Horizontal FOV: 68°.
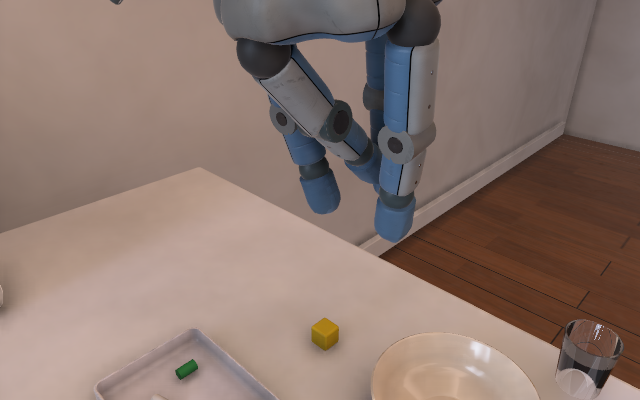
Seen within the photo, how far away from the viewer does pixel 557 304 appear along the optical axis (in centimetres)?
178.5

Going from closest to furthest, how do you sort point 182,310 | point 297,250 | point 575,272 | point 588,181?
point 182,310, point 297,250, point 575,272, point 588,181

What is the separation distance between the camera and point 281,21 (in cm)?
18.2

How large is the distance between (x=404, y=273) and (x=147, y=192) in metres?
0.505

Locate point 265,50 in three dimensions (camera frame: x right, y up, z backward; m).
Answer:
(-0.022, 0.060, -0.190)

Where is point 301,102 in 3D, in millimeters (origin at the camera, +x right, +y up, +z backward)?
(-8, 44, -214)

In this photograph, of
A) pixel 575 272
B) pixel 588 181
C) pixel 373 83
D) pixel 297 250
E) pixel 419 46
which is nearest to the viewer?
pixel 419 46

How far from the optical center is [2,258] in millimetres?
691

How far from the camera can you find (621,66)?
3.062 metres

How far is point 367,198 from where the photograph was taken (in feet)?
6.084

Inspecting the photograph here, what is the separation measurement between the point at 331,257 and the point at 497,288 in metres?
1.384

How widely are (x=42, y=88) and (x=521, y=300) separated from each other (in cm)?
169.2

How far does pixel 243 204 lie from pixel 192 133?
1.386 ft

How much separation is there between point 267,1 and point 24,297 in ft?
1.978

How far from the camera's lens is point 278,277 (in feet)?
2.143

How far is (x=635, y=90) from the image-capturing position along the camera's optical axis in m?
3.052

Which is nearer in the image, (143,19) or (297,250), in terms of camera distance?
(297,250)

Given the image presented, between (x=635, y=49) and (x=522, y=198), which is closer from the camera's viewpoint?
(x=522, y=198)

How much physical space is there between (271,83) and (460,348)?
1.263 feet

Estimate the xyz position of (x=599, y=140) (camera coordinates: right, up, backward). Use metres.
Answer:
(1.953, 0.416, -3.300)

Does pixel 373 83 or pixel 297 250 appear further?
pixel 297 250

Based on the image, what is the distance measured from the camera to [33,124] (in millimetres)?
914

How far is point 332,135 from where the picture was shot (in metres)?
0.234
